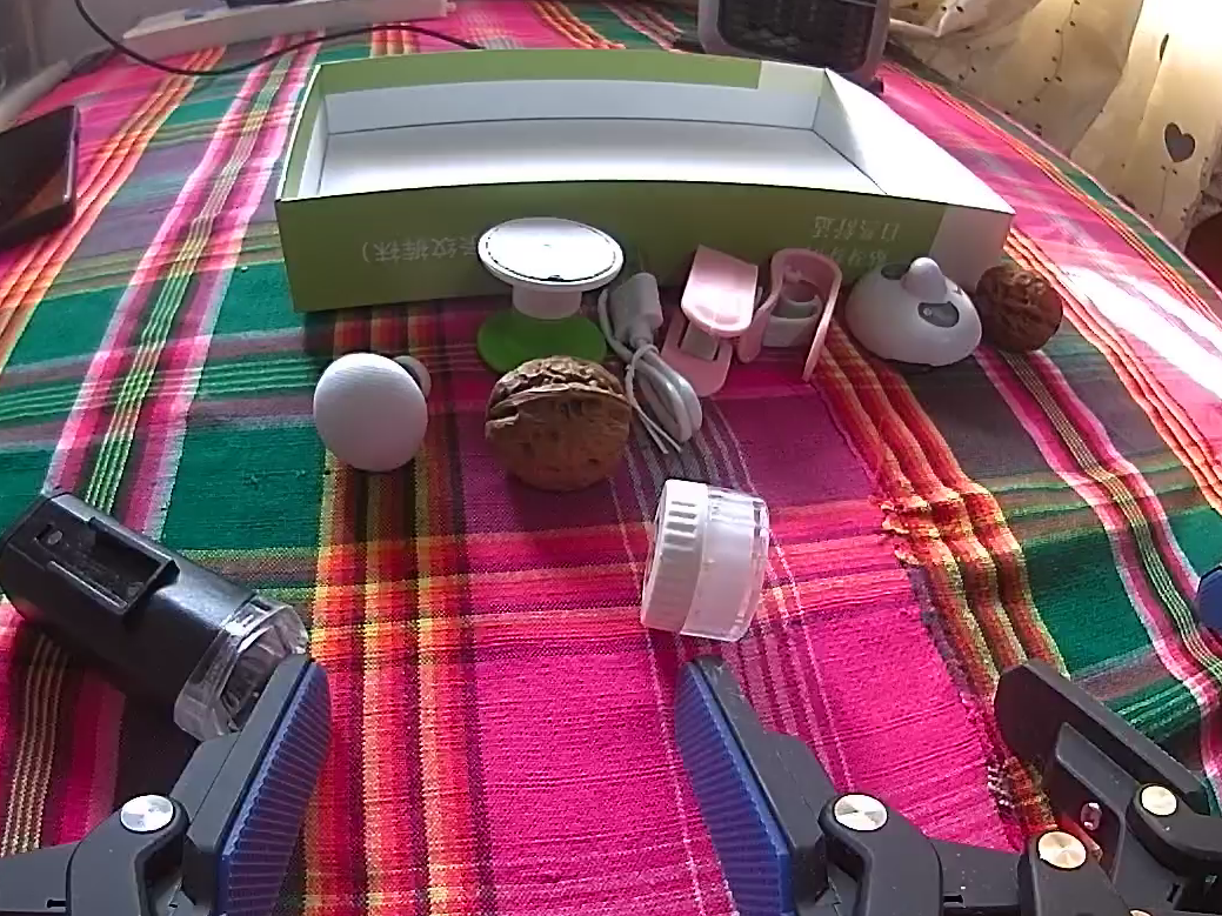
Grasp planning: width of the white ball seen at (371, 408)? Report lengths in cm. Approx. 2.4 cm.
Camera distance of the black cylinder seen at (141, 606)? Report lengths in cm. Approx. 11.2 cm.
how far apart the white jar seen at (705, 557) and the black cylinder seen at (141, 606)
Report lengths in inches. Approx. 3.7 in.
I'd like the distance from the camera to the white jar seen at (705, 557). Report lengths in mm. Approx. 114 mm.
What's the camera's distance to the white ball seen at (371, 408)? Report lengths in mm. Approx. 145 mm.
